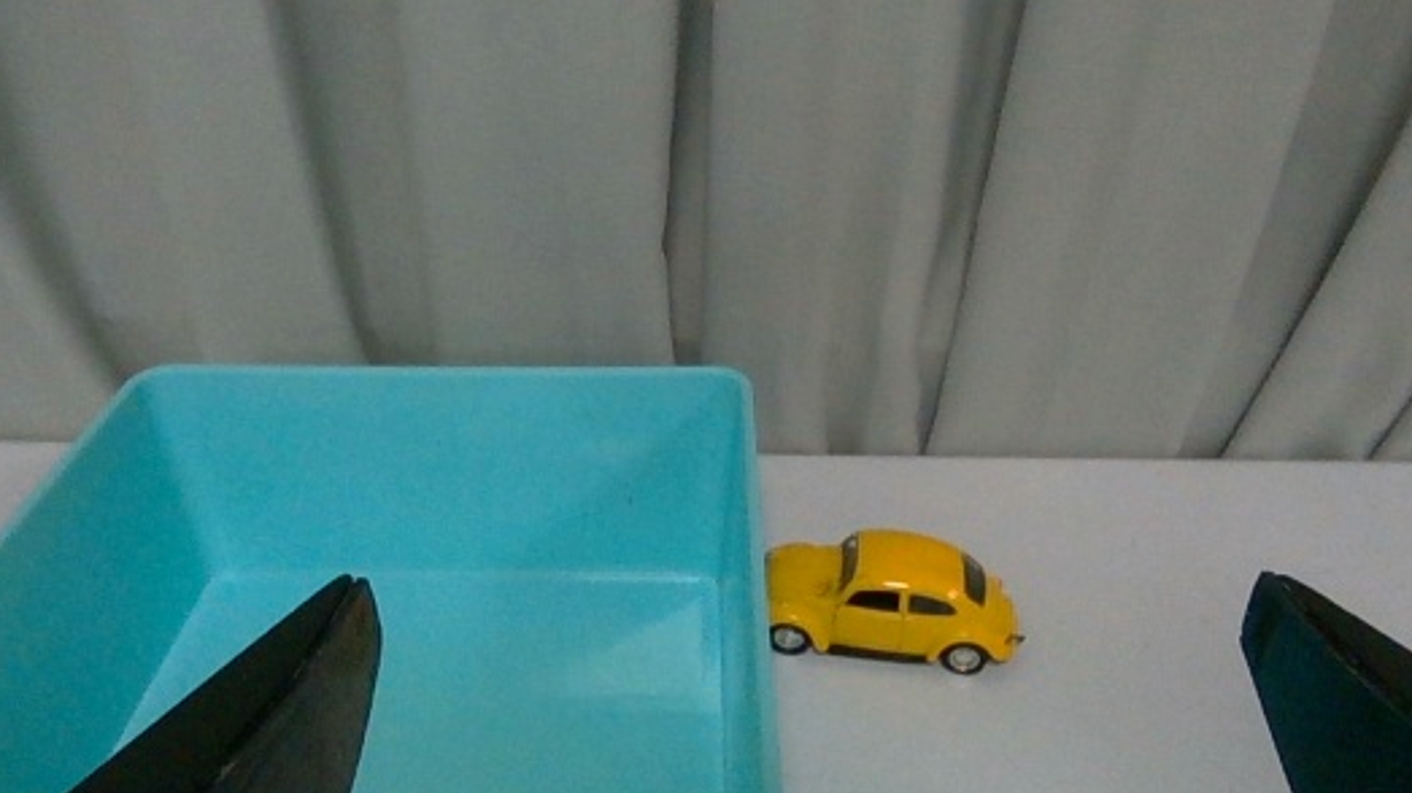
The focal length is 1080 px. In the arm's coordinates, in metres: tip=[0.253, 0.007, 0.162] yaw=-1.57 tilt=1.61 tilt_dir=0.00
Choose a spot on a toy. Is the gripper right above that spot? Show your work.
Toy: pixel (881, 592)
Where the gripper would land: below the image
Gap right in the image ≈ 0.067 m
Gap up in the image ≈ 0.245 m
Image right, in the arm's axes = (cos(yaw), sin(yaw)) = (cos(-1.57), sin(-1.57)) = (0.001, -1.000)
Image up, in the arm's axes = (-sin(yaw), cos(yaw)) = (1.000, 0.001)
Move = gap right * image right + gap up * image up = 0.067 * (0.001, -1.000) + 0.245 * (1.000, 0.001) = (0.245, -0.067) m
Target = tip + move = (0.253, 0.007) + (0.245, -0.067) = (0.498, -0.060) m
Distance to move = sqrt(0.245^2 + (-0.067)^2) = 0.254 m
Lined up (within 0.02 m)? 0.254 >= 0.02, so no
